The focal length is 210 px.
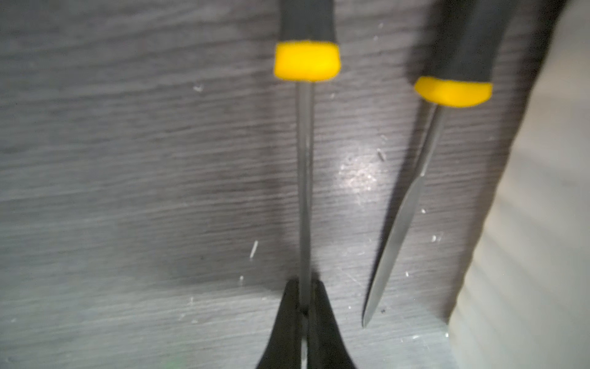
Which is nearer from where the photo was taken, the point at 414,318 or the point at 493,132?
the point at 493,132

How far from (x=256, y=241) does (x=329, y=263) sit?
3.4 centimetres

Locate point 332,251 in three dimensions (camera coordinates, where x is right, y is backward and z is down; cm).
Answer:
(1.3, -8.7, 2.9)

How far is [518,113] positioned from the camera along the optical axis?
0.06 m

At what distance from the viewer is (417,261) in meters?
0.09

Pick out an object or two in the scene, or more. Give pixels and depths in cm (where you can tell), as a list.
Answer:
- file (303, 191)
- worktop (127, 160): 6.0 cm

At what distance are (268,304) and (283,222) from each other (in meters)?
0.05

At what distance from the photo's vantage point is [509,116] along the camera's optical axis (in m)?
0.06

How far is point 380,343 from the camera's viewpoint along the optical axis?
0.12 meters

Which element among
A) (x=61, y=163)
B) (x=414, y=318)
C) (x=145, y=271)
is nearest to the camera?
(x=61, y=163)

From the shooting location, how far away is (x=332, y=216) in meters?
0.08

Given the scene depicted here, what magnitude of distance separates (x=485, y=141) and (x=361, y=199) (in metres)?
0.04

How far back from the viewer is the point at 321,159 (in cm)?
6.7

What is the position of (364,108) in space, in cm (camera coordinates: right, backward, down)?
(1.9, -6.1, -1.9)

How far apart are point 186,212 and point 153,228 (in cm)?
1.4

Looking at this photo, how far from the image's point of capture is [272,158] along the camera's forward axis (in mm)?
65

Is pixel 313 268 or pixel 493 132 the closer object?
pixel 493 132

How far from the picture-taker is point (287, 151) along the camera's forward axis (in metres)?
0.06
